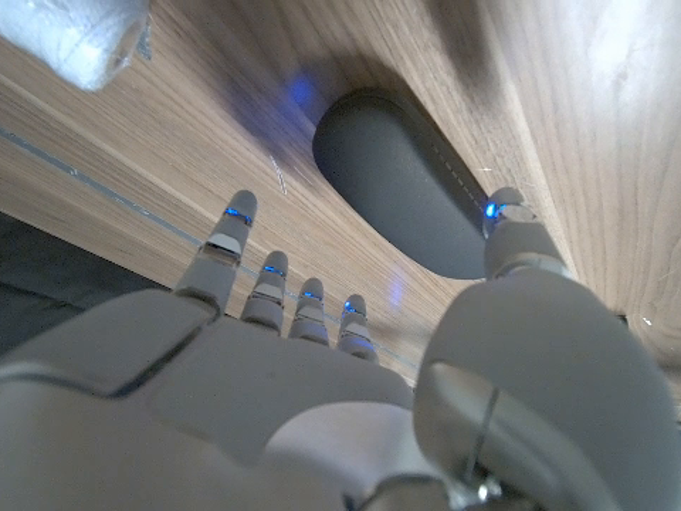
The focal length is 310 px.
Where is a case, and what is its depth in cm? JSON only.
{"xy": [400, 180], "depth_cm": 18.2}
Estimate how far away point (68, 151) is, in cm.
26.5
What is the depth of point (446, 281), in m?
0.32
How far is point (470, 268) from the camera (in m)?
0.24
